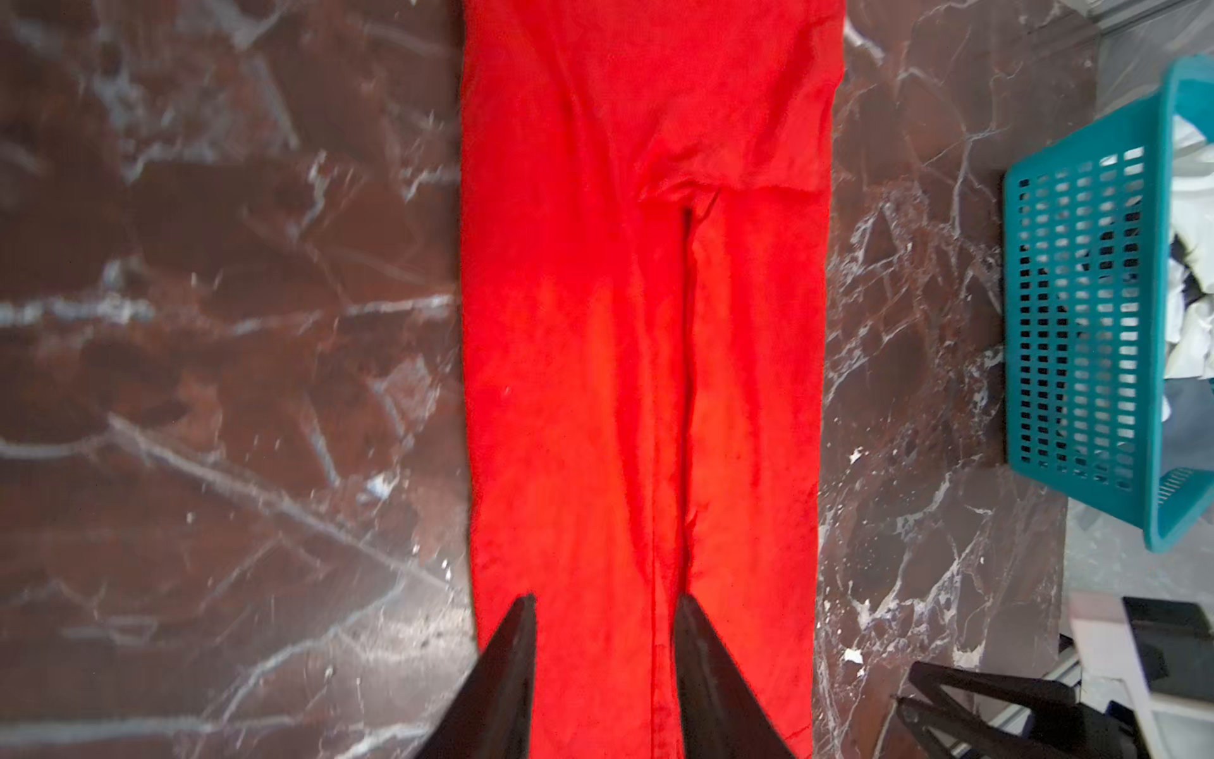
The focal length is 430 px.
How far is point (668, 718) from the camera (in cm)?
26.5
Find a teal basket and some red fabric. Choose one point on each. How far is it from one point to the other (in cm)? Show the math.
Teal basket: pixel (1089, 193), depth ≈ 33.9 cm
Red fabric: pixel (647, 191), depth ≈ 23.5 cm
Offset in the image plane ≈ 36.6 cm
Depth offset = 33.9 - 23.5 = 10.4 cm
Straight-line distance = √(offset in the image plane² + depth offset²) = √(36.6² + 10.4²) = 38.0 cm
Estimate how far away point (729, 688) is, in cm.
6.7
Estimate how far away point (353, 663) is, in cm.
19.1
